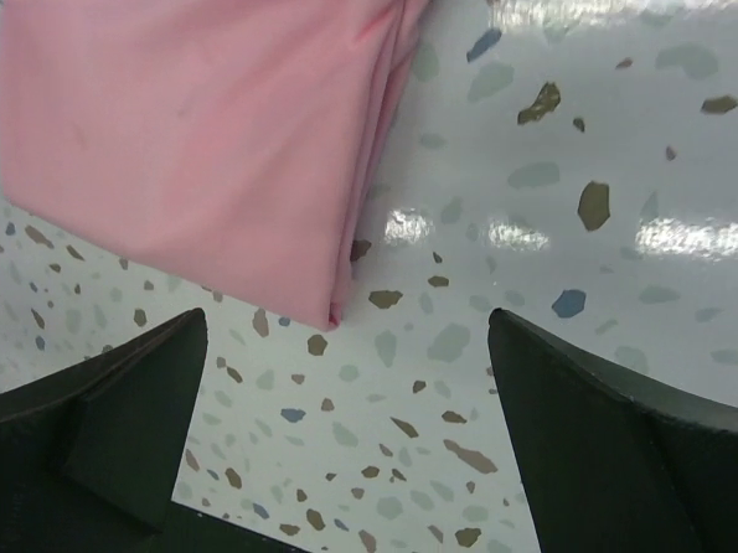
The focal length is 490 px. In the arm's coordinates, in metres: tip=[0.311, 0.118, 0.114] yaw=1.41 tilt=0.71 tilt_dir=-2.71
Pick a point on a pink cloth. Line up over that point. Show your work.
Pink cloth: at (196, 107)
Spot straight below the gripper: (437, 243)
Error right in the picture ≈ -0.113 m
Error up in the picture ≈ 0.063 m
Picture right, in the arm's axes = (cos(yaw), sin(yaw)) = (cos(1.41), sin(1.41)) = (0.160, 0.987)
Picture up, in the arm's axes = (-sin(yaw), cos(yaw)) = (-0.987, 0.160)
Move = error right × picture right + error up × picture up = -0.113 × (0.160, 0.987) + 0.063 × (-0.987, 0.160) = (-0.080, -0.101) m
Goal = tip + move = (0.311, 0.118) + (-0.080, -0.101) = (0.231, 0.017) m
Distance to move = √((-0.080)² + (-0.101)²) = 0.129 m
Lined up before the move (within 0.02 m)? 0.129 ≥ 0.02, so no
